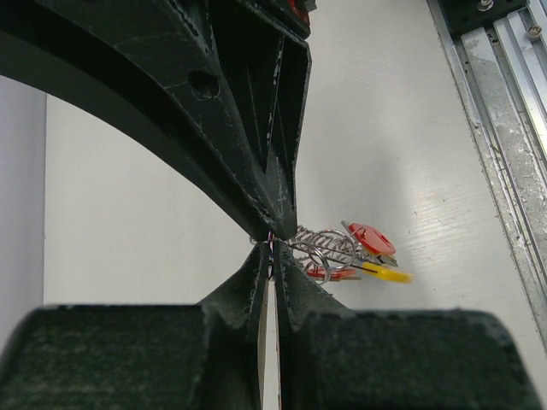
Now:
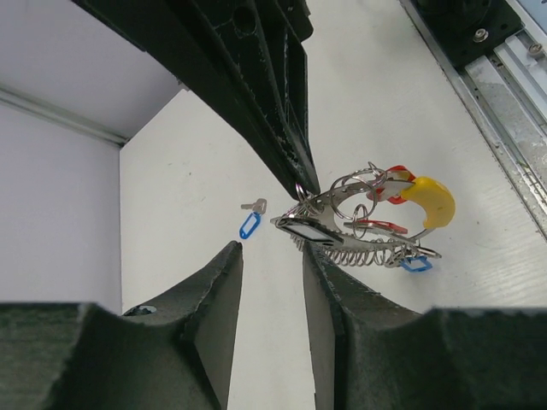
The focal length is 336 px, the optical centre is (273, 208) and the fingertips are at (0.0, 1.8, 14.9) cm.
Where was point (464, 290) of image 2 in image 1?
[419, 263]
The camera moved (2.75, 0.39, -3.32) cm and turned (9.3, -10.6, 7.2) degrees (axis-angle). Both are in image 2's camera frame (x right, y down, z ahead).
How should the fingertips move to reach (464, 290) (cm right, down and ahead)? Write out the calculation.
Same point in image 1: (419, 263)
Lens distortion: small
Corrected for the turn = (419, 263) rotated by (-9.3, 10.6, -7.2) degrees = (519, 304)
Disparity in x = 519 − 464 = 55 px
Pixels from centre = 519 − 273 = 246 px
Depth = (focal length × move right − pixels from centre × move ahead) ÷ disparity = (336 × 2.75 − 246 × (-3.32)) ÷ 55 = (924 − (-816.72)) ÷ 55 = 1740.72 ÷ 55 = 31.6 cm
Right of the camera ≈ 18.1 cm
Down from the camera ≈ 7.9 cm
Offset = (right, down, depth) − fingertips = (18.1, 7.9, 31.6) − (0.0, 1.8, 14.9) = (18.1, 6.1, 16.7) cm
Between the fingers? no
